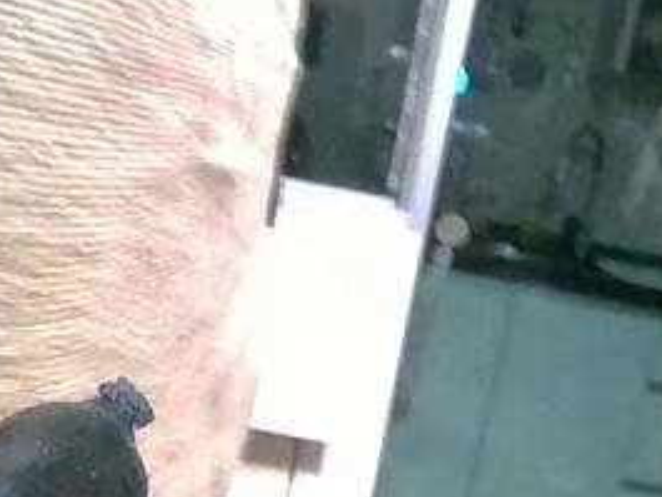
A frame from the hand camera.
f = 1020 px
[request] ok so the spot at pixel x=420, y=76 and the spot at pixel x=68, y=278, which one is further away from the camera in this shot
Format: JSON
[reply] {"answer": "spot at pixel x=420, y=76"}
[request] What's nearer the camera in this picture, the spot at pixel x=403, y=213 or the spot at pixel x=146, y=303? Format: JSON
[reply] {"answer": "spot at pixel x=146, y=303"}
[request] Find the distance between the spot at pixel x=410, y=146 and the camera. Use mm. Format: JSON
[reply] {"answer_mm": 1073}
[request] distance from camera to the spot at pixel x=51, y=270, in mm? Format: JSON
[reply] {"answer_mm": 170}
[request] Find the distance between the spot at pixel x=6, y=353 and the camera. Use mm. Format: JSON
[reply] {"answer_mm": 165}
